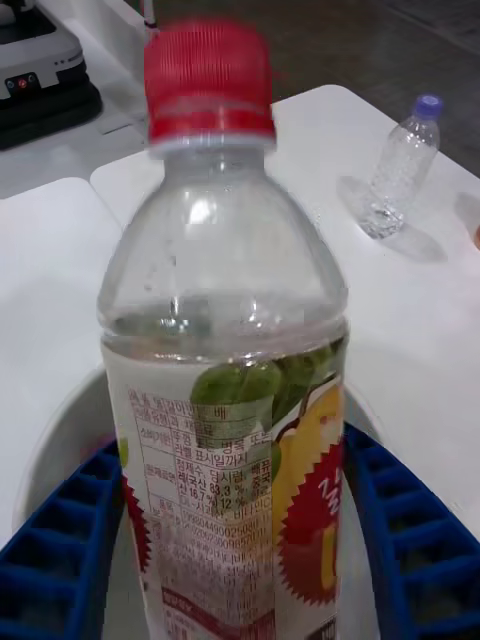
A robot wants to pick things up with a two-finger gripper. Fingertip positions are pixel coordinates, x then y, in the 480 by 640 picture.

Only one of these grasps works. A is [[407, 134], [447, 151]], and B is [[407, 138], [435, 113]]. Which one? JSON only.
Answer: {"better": "B", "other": "misses"}

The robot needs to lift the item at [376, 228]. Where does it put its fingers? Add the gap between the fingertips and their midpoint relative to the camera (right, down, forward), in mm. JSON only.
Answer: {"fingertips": [[395, 116], [441, 138]], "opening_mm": 65, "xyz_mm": [229, -246, 488]}

